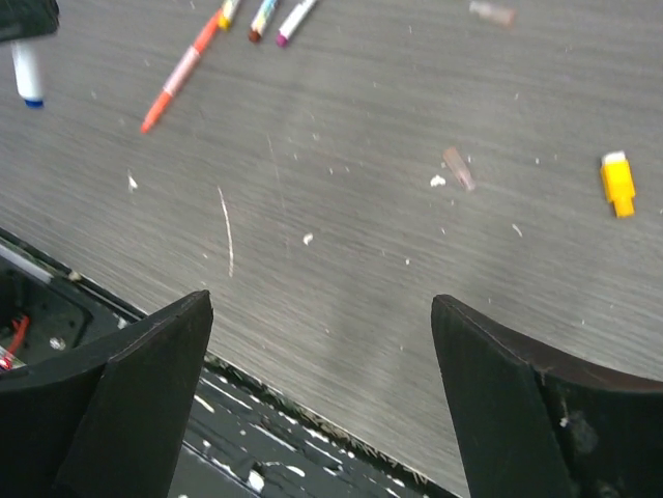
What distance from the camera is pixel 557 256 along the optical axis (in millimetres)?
265

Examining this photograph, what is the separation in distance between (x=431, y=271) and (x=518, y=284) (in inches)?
2.25

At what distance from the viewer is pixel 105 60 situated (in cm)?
42.6

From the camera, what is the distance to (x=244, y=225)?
0.34m

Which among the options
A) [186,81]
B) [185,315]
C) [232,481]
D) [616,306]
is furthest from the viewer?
[186,81]

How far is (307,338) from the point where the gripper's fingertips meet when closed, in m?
0.16

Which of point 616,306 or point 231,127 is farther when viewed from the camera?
point 231,127

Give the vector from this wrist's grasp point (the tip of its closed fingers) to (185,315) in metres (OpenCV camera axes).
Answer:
(-0.041, 0.001, -0.025)

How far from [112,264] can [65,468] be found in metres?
0.34

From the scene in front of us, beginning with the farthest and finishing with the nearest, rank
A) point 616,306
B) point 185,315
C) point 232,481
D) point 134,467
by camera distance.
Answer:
point 232,481
point 616,306
point 185,315
point 134,467

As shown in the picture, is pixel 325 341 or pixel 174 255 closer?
pixel 325 341

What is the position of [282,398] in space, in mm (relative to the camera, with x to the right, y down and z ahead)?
(-33, 109, 305)

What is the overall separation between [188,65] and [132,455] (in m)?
0.38

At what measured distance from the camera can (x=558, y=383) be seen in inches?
2.76

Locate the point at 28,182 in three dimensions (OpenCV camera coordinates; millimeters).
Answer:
(-318, -77, 430)

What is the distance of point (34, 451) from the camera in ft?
0.20

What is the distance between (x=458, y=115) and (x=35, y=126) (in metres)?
0.44

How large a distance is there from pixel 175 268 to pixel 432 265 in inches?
8.51

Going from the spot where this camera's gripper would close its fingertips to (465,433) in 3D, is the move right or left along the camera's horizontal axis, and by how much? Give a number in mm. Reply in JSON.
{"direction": "right", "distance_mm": 42}

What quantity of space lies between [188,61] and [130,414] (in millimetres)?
374

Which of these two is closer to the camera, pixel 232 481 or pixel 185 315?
pixel 185 315

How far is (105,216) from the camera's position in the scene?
38.8cm

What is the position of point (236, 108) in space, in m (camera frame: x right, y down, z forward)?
(-0.080, -0.130, 0.363)

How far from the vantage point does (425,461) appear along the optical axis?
0.877ft

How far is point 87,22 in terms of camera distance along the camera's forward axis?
44.5cm

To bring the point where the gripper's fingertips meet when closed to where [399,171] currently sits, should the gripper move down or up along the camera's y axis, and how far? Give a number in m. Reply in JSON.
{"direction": "up", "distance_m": 0.080}

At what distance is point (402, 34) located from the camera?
327mm
